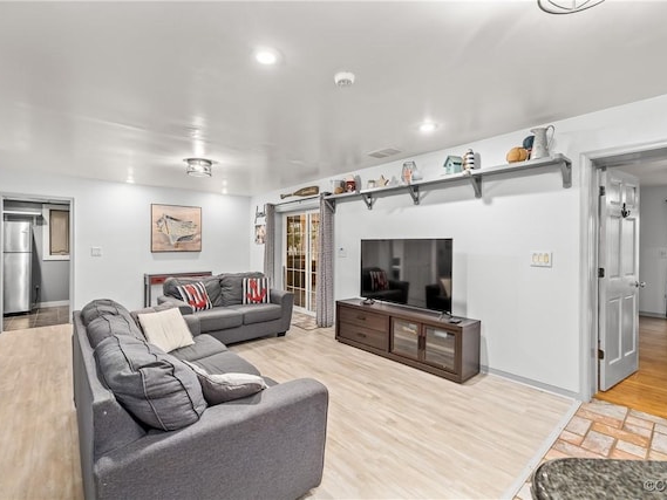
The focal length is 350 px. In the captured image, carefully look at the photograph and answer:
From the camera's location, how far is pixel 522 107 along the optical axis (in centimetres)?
268

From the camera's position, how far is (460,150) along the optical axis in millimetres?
3704

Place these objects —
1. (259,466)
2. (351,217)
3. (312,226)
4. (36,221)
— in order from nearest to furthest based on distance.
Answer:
(259,466) < (351,217) < (312,226) < (36,221)

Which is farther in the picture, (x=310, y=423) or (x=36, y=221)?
(x=36, y=221)

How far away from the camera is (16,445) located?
7.43ft

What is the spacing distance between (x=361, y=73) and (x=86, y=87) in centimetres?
190

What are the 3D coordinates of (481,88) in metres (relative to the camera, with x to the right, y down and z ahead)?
(1.03, -1.12, 2.39)

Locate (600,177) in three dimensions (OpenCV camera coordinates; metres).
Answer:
(2.27, -0.62, 2.90)

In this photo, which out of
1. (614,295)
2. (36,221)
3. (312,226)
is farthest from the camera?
(36,221)

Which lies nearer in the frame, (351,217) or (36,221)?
(351,217)

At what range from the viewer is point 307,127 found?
3.21 m

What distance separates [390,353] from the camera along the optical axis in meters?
3.85

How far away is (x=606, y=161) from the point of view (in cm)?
279

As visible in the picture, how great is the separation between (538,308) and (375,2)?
111 inches

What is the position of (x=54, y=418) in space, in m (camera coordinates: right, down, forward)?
(-2.05, 1.24, 2.61)

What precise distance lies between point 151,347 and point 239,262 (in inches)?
221

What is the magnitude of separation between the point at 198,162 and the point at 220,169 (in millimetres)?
563

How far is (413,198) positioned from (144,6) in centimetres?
313

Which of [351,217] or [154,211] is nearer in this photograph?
[351,217]

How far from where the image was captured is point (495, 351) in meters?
3.39

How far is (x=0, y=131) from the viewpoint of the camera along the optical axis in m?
3.40

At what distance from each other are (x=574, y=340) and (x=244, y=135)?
3533 millimetres

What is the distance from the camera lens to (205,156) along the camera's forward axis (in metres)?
4.30
